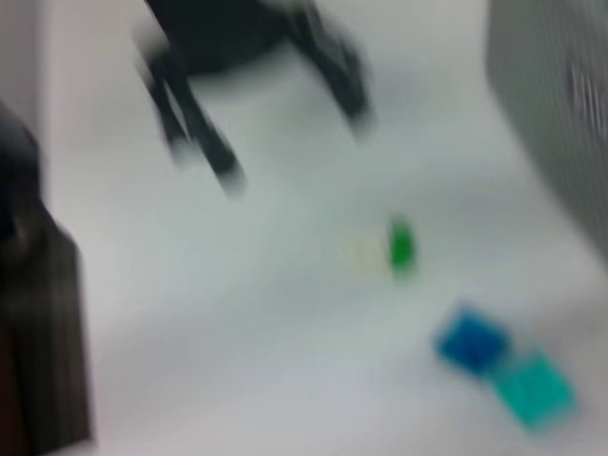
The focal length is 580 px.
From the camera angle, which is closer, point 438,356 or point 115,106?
point 438,356

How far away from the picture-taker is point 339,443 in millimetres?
322

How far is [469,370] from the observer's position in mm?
328

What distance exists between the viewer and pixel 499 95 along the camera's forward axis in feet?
1.326

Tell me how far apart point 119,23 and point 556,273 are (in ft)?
1.646

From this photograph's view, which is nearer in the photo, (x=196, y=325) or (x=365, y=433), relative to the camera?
(x=365, y=433)

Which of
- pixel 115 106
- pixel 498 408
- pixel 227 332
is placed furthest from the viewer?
pixel 115 106

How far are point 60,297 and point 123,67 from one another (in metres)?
0.958

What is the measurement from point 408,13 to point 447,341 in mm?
334

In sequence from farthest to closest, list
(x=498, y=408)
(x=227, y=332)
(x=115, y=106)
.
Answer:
(x=115, y=106)
(x=227, y=332)
(x=498, y=408)

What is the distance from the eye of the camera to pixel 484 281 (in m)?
0.362

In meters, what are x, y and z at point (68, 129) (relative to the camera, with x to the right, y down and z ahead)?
(-0.213, -0.089, 0.536)

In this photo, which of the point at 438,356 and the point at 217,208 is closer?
the point at 438,356

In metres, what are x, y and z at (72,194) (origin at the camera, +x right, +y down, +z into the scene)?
(-0.189, -0.027, 0.484)

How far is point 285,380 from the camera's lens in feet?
1.149

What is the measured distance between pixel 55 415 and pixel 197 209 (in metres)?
0.980

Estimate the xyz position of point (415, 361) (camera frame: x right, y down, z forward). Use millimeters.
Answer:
(65, 78, 341)

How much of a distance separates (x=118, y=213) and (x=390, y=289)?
225mm

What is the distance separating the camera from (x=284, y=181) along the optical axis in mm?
446

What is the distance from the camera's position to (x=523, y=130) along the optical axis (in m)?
0.380

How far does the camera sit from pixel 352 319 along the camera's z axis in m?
0.365

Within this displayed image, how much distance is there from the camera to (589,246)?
1.122 feet

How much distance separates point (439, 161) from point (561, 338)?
0.503 feet
